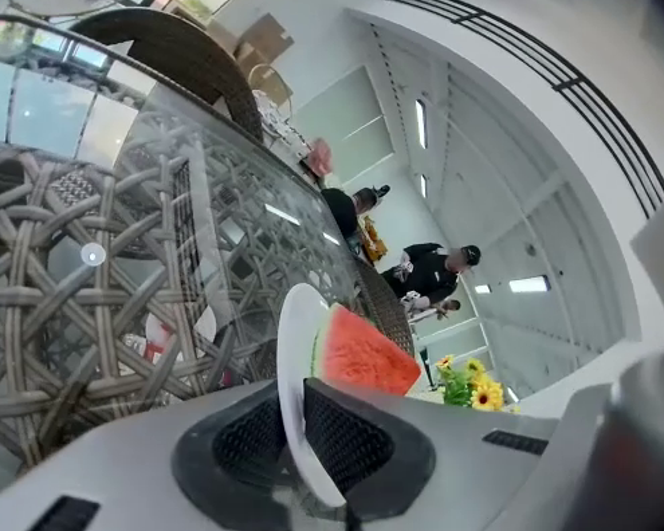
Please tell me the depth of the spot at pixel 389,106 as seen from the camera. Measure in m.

4.11

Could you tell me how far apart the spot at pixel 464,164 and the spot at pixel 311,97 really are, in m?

3.03

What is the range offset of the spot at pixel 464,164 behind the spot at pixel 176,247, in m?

2.97

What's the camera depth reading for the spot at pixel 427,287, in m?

1.80

